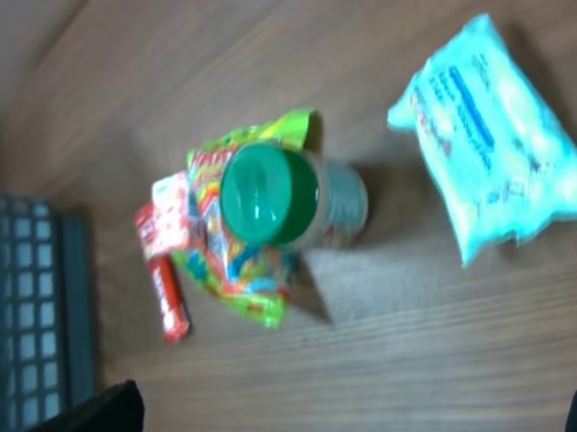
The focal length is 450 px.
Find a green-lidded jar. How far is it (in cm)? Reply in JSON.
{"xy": [293, 196], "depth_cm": 25.7}
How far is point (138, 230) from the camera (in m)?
0.490
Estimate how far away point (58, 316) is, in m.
0.538
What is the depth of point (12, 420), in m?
0.471
